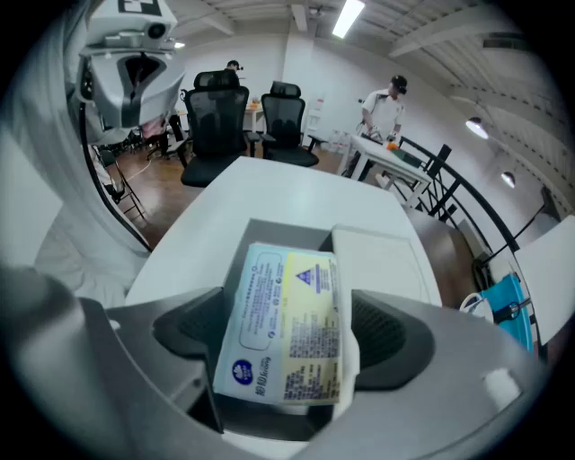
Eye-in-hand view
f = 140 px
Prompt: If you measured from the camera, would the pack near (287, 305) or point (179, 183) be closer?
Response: The pack near (287, 305)

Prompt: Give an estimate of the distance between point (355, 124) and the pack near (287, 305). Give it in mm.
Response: 4136 mm

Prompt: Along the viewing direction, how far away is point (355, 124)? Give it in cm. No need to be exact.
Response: 276 cm

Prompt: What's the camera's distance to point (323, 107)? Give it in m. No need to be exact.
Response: 2.58 m

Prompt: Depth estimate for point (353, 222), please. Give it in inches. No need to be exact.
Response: 12 in

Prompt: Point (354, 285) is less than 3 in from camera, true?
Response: No

